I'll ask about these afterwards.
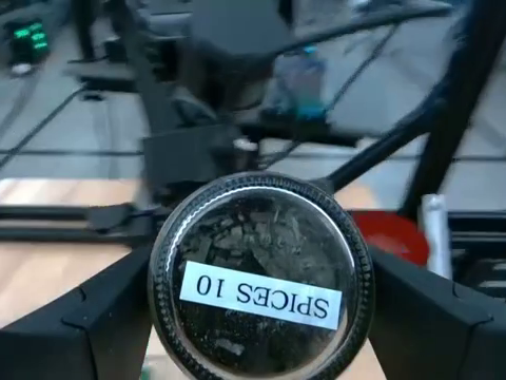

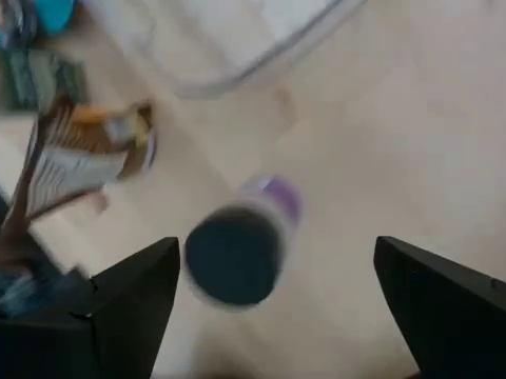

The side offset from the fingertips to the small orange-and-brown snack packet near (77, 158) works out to 10.3 centimetres left.
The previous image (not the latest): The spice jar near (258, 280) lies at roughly 8.3 centimetres from the camera.
